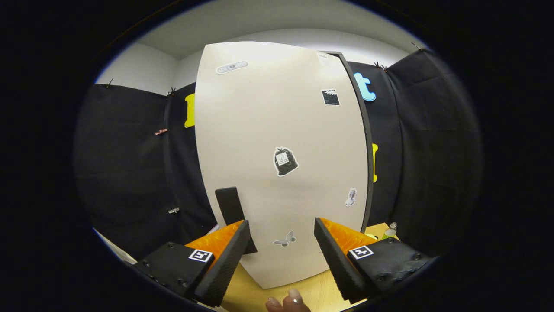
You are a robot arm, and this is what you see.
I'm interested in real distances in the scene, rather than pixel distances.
Between pixel x=214, y=218 and pixel x=343, y=153, what's the distance? Roughly is fine.
=> Just about 93 cm.
Pixel x=214, y=218 and pixel x=343, y=153: which of them is farther from the lens?
=> The farther one is pixel x=214, y=218.
How far into the scene is pixel x=357, y=246, counting from the camera? Roughly is fine.
=> Somewhere near 8 cm.
Estimate how far from the lens pixel x=365, y=124 is. Roughly is fine.
=> It's roughly 28 cm from the lens.
How far does pixel x=188, y=192 sit from pixel x=365, y=124? Roughly is fine.
=> Roughly 105 cm in a straight line.
how far is pixel x=357, y=246 from pixel x=292, y=113 in real life
Roughly is fine.
=> I get 26 cm.
How far from the camera would you say pixel x=200, y=209 is? Roughly is fine.
=> Pixel x=200, y=209 sits about 83 cm away.
How far into the scene is pixel x=188, y=192, counting from the camera? Roughly is fine.
=> It's about 81 cm away.
